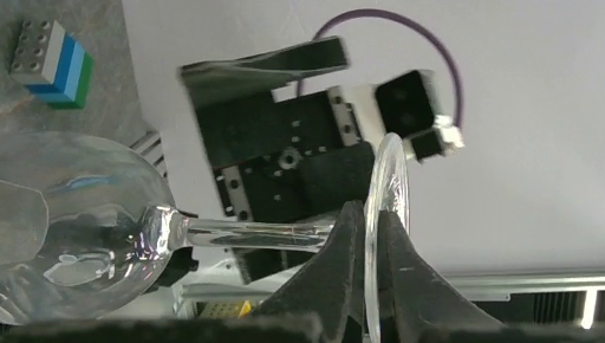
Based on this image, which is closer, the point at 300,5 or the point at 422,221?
the point at 300,5

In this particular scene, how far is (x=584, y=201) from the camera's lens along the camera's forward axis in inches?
32.38

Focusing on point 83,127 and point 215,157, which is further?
point 83,127

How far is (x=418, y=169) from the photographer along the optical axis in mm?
841

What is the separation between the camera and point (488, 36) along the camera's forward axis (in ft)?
2.44

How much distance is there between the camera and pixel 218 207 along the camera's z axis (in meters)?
0.91

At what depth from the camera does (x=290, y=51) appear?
1.007 ft

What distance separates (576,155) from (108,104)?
0.72 meters

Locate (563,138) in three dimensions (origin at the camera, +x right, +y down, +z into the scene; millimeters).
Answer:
(429, -53, 787)

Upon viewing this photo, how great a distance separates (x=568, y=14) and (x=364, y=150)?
57.0 cm

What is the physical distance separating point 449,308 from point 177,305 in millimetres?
904

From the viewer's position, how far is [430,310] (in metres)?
0.07

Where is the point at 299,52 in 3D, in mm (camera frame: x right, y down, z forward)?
(-1, -72, 311)

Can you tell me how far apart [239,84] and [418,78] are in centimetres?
12.0

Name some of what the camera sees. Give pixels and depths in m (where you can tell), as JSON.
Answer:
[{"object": "stem", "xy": [241, 233]}, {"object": "small brick block", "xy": [57, 62], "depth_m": 0.557}]

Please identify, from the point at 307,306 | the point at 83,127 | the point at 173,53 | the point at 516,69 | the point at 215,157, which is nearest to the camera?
the point at 307,306

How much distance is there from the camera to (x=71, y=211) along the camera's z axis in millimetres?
178

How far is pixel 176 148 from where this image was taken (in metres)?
0.88
